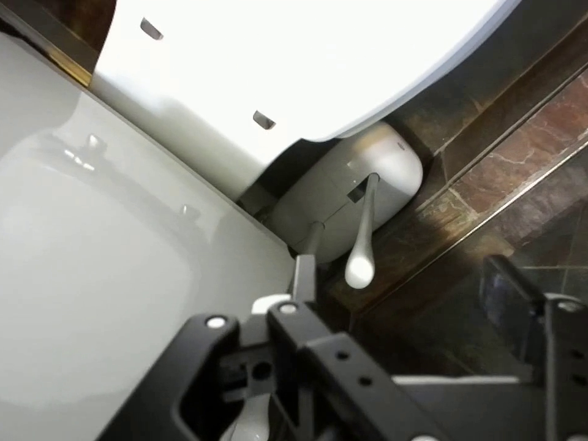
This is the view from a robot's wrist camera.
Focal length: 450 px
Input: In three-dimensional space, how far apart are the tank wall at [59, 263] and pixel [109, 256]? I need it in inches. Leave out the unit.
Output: 1.5
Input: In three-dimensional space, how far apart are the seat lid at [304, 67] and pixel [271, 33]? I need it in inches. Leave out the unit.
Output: 1.6
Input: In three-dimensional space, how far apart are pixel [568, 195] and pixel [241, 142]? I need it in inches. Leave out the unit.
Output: 18.8
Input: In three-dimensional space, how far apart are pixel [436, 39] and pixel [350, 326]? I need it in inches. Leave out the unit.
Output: 21.9
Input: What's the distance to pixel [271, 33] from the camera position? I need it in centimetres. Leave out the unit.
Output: 38.9
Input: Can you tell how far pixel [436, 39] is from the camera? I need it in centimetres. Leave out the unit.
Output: 36.7
